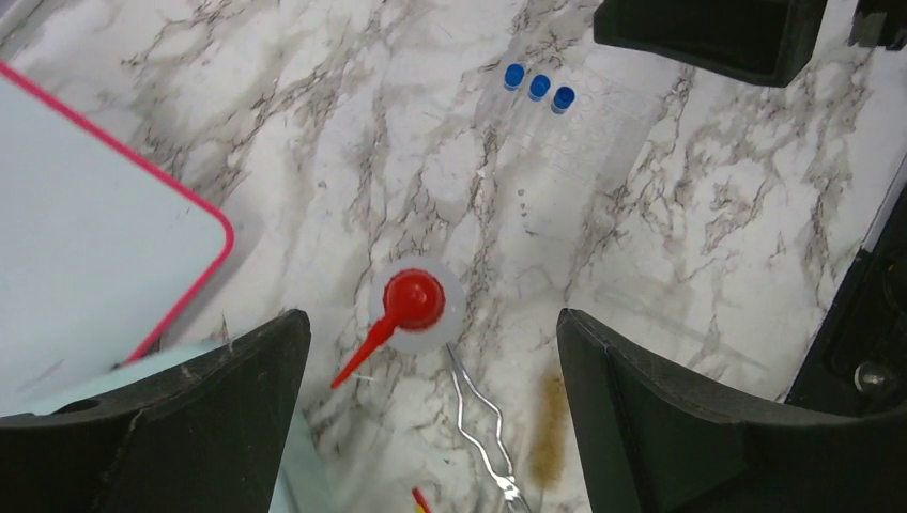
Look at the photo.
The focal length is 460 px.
1. Compute the distance along the gripper's forward axis from the finger tips to the red nozzle at pixel <414, 293>.
Around 0.053 m.
2. Advance the TCP 0.01 m along its approach direction: would it remain short of the brown bristle brush at pixel <546, 456>? True or false?
True.
3. State whether the red nozzle at pixel <414, 293> appears left or right of the gripper.
Left.
4. Say whether the arm needs to shift left or right to align with the brown bristle brush at pixel <546, 456>.
Right.
